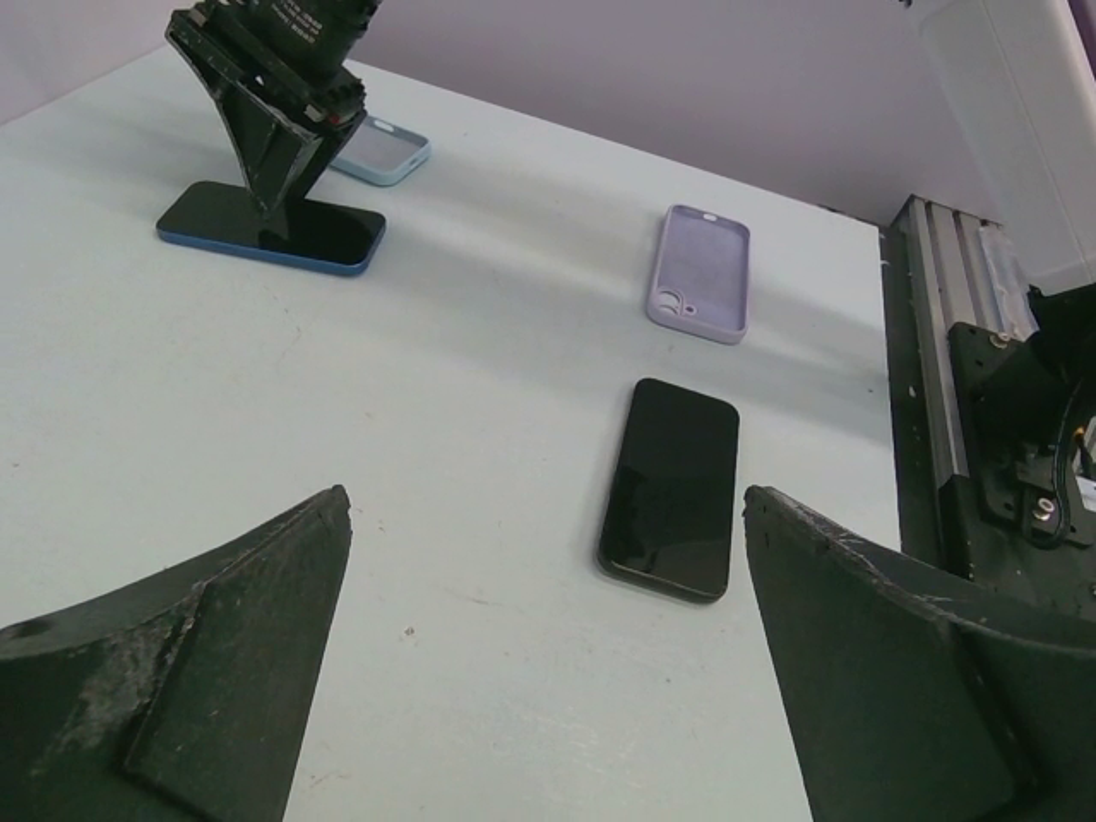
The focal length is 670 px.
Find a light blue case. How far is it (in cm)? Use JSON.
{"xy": [382, 153], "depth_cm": 57.0}
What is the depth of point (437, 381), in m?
0.418
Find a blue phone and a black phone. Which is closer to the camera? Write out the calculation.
Blue phone: at (326, 238), depth ≈ 47.5 cm
Black phone: at (672, 497), depth ≈ 38.2 cm
Depths: 38.2 < 47.5
Closer to the camera: black phone
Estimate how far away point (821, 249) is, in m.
0.597
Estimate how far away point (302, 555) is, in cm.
12.0
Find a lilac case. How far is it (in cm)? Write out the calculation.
Pixel: (697, 295)
Endpoints: (657, 264), (747, 284)
Apparent span = √((747 - 657)² + (284 - 264)²) = 92 px
Physical span ≈ 7.4 cm
Depth = focal length × physical span / apparent span = 670 × 7.4 / 92 = 53.9 cm
